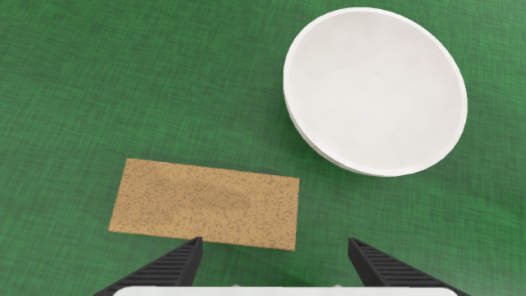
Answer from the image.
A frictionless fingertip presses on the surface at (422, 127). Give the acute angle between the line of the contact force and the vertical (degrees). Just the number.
49
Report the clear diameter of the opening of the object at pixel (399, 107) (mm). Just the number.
132
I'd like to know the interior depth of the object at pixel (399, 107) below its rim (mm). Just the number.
41
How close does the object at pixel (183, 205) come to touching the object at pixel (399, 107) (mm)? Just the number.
23
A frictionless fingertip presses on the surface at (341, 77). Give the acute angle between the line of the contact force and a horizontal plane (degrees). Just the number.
90
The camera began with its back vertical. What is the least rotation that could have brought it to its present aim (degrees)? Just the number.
72
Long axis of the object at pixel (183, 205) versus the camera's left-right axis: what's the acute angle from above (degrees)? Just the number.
6
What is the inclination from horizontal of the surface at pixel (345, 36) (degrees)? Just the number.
57
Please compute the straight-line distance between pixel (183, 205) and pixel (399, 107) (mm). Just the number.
201
